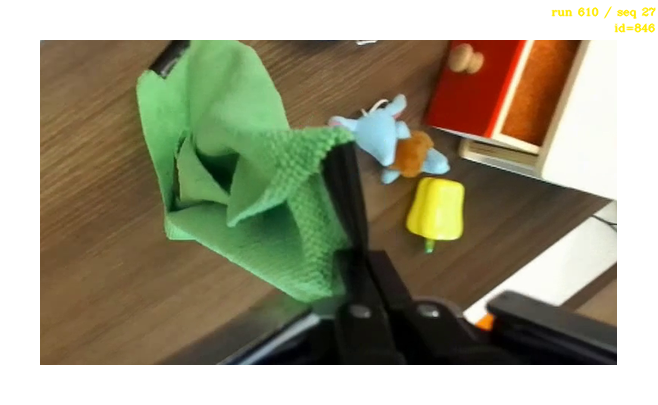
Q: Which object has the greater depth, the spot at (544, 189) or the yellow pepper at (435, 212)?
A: The spot at (544, 189).
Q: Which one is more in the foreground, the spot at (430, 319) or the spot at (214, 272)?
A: The spot at (430, 319).
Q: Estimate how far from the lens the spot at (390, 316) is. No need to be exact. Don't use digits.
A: One hundred thirty-four millimetres.
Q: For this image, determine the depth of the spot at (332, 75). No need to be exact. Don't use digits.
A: Four hundred seventy-seven millimetres.
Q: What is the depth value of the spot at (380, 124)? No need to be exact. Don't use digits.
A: Four hundred seventy-nine millimetres.
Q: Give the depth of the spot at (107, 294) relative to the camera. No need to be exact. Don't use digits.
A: Four hundred fifty millimetres.
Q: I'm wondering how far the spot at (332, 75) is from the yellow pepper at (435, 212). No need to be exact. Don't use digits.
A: One hundred fifty-five millimetres.
